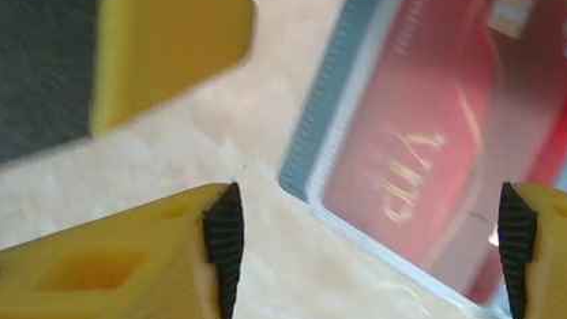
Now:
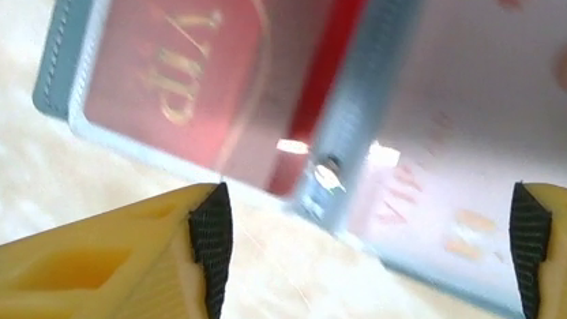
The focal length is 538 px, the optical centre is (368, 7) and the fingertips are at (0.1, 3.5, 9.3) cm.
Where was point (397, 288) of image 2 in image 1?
out of view
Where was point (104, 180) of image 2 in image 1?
[320, 254]
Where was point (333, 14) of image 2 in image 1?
[541, 151]
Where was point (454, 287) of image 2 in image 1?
out of view
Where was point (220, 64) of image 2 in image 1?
[438, 179]
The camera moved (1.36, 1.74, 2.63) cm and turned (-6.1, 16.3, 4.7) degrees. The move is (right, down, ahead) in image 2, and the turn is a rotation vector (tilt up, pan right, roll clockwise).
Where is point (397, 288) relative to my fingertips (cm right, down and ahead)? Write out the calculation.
Same point in image 1: out of view, so can't triangulate
Depth ~ 14.0 cm
Right of the camera = (x - centre x) * depth / focal length = (397 - 368) * 14.0 / 538 = 0.8 cm
Down from the camera = (y - centre y) * depth / focal length = (288 - 7) * 14.0 / 538 = 7.3 cm
From the fingertips = (right, down, depth) - fingertips = (0.8, 7.3, 14.0) - (0.1, 3.5, 9.3) = (0.7, 3.8, 4.7) cm
Between the fingers? no
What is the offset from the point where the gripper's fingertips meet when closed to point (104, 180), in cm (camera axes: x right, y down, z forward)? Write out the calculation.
Same point in image 1: (320, 254)
Lens distortion: small
With the camera's turn undone = (320, 254) rotated by (6.1, -16.3, -4.7) degrees = (182, 210)
Disparity in x = 182 - 104 = 78 px
Pixels from centre = 182 - 368 = -186 px
Depth = (focal length * move right - pixels from centre * move ahead) / disparity = (538 * 1.36 - (-186) * 2.63) / 78 = (731.68 - (-489.18)) / 78 = 1220.86 / 78 = 15.7 cm
Right of the camera = (x - centre x) * depth / focal length = (104 - 368) * 15.7 / 538 = -7.7 cm
Down from the camera = (y - centre y) * depth / focal length = (180 - 7) * 15.7 / 538 = 5.0 cm
From the fingertips = (right, down, depth) - fingertips = (-7.7, 5.0, 15.7) - (0.1, 3.5, 9.3) = (-7.8, 1.5, 6.4) cm
Between the fingers? no
